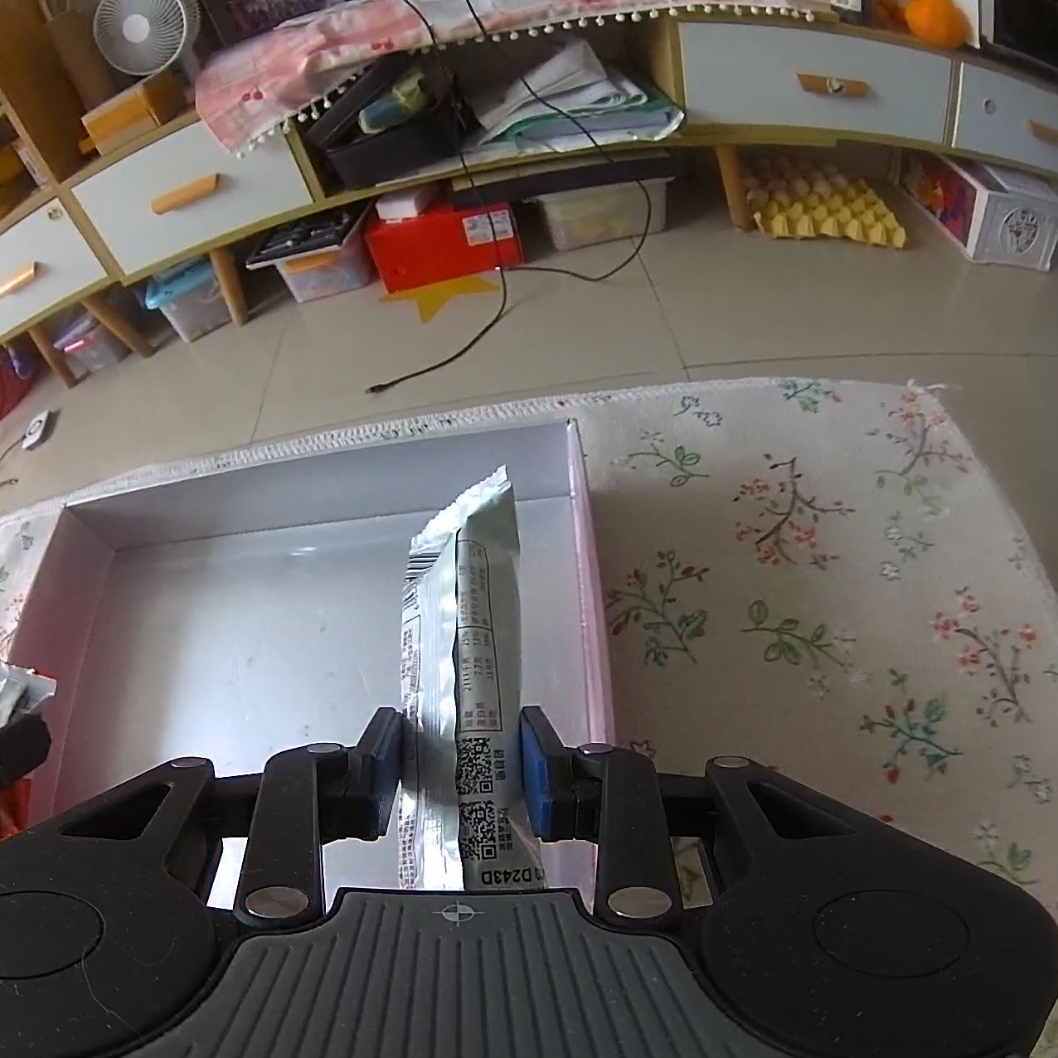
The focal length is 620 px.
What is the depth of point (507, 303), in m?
0.857
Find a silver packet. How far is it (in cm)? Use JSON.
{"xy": [465, 836], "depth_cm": 11.4}
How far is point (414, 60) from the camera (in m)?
0.615
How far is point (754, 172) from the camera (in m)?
0.840
